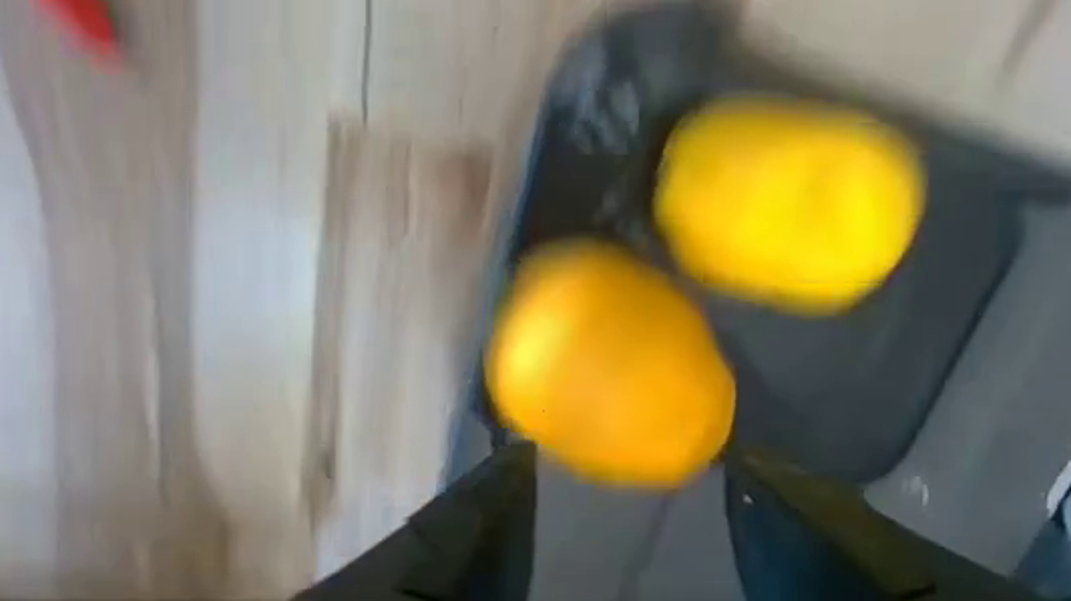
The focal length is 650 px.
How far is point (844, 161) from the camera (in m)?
0.146
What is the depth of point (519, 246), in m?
0.194
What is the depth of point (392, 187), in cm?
18.0
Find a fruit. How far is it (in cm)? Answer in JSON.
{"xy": [607, 376], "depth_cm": 15.3}
